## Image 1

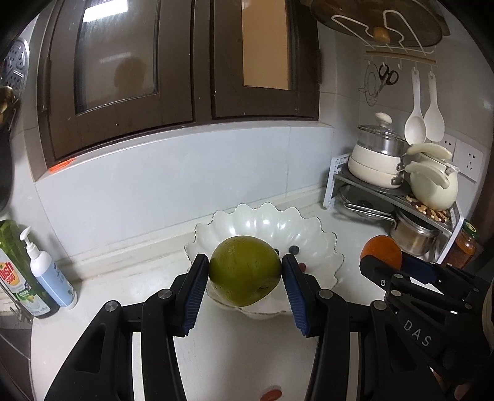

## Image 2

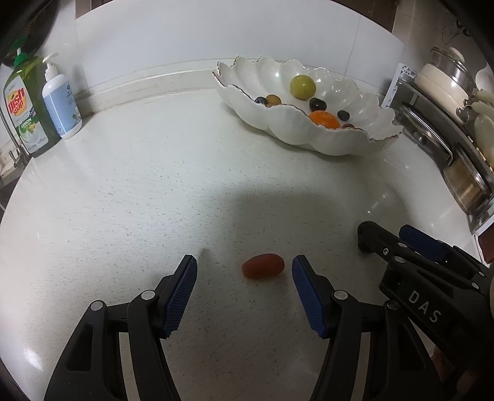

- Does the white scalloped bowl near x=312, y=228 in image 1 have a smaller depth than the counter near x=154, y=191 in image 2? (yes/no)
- No
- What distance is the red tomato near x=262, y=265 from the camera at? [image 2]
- Roughly 0.126 metres
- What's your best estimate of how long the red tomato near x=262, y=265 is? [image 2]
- Roughly 0.030 metres
